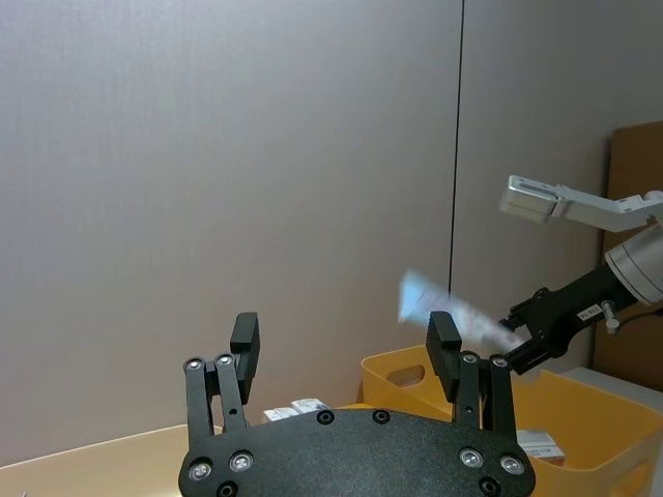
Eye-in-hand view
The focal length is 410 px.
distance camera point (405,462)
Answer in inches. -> The camera is separated from point (405,462) by 4.5 in.
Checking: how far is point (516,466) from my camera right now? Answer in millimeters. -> Point (516,466) lies at roughly 114 mm from the camera.
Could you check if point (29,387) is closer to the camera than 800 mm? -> yes
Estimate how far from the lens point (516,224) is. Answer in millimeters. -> Along the camera's viewing axis, point (516,224) is 711 mm out.
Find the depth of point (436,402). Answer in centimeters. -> Seen from the camera, point (436,402) lies at a depth of 63.4 cm.
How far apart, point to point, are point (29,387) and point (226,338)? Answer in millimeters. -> The Euclidean distance from point (29,387) to point (226,338) measures 185 mm.
